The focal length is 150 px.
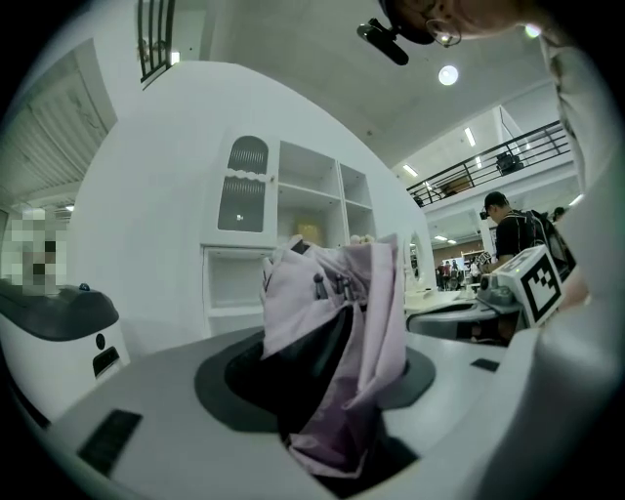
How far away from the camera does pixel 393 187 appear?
5.466 feet

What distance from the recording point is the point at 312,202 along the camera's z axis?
0.851 m

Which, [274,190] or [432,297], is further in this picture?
[432,297]

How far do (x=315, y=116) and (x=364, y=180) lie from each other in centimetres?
98.6

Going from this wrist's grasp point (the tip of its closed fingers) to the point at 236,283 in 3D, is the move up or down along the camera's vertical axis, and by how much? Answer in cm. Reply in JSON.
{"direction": "down", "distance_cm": 11.3}

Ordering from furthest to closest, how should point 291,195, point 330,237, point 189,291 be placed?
point 330,237 → point 291,195 → point 189,291

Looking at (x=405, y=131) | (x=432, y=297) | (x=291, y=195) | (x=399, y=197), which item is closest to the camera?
(x=291, y=195)

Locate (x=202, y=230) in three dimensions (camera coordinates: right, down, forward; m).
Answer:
(-0.396, -0.076, 0.463)

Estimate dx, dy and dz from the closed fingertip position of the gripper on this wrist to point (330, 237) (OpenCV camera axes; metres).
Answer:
(0.109, -0.137, 0.772)

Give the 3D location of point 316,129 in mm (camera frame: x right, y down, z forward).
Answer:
(54, -1182, 1179)

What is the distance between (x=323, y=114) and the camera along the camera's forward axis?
4.329 feet

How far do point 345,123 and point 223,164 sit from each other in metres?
4.853

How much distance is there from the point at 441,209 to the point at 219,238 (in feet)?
14.365

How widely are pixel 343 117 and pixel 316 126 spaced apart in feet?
11.725

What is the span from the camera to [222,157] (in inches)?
20.90

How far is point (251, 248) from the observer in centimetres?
55.1

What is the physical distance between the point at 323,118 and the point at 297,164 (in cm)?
99.1

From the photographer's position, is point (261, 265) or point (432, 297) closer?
point (261, 265)

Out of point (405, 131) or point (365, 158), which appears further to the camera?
point (405, 131)

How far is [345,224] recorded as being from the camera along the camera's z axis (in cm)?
80.6

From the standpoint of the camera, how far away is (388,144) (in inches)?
150.61

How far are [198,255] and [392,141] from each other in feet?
18.442

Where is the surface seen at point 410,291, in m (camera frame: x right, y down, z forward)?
(1.079, 0.434, 1.394)

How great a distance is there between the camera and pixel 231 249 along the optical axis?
1.706 ft

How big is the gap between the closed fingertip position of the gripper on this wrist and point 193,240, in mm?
597

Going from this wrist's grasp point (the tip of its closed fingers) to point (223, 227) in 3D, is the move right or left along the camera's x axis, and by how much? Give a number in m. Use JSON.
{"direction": "left", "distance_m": 0.341}

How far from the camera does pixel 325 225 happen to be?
92.5cm
